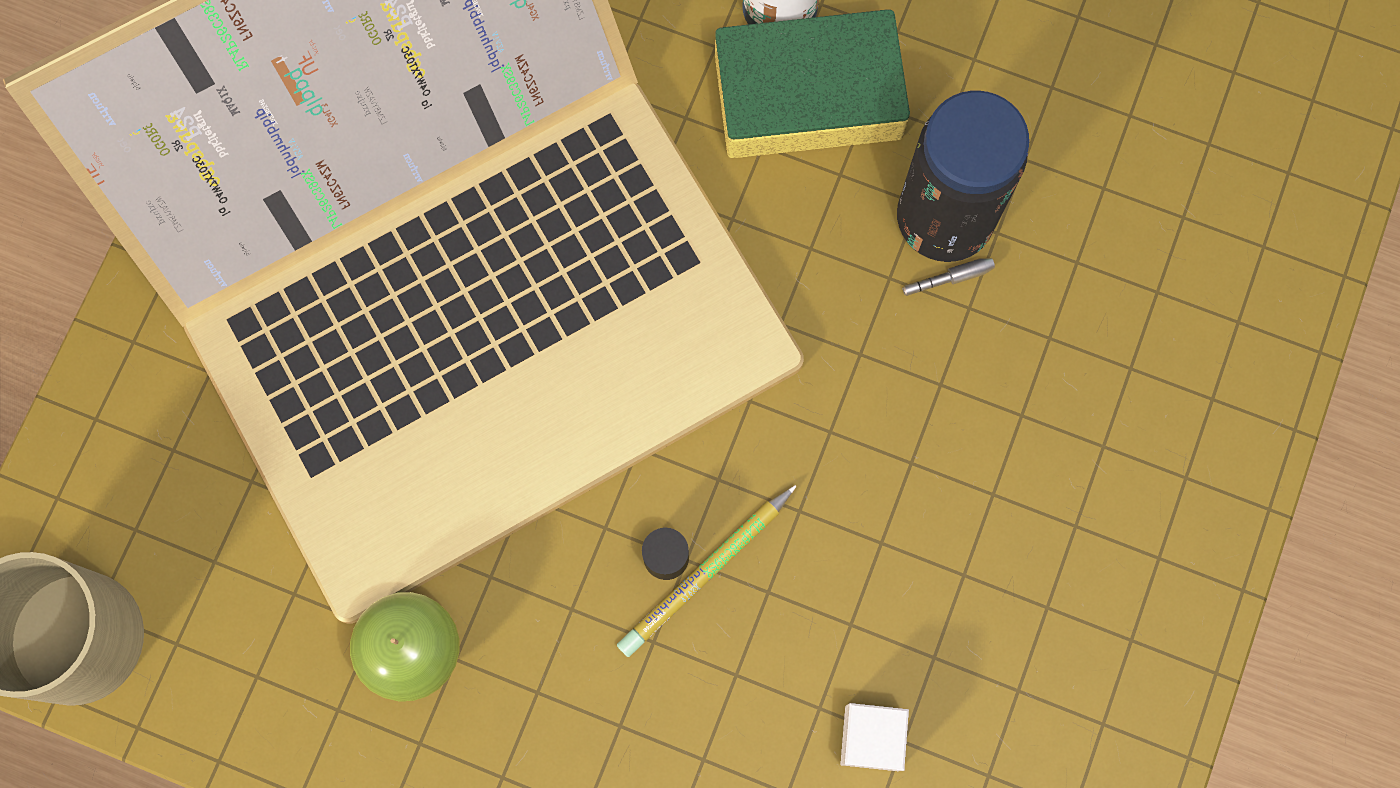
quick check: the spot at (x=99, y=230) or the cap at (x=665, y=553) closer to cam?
The cap at (x=665, y=553).
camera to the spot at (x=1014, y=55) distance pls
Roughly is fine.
1.07 metres.
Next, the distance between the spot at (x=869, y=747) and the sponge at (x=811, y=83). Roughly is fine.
0.39 metres.
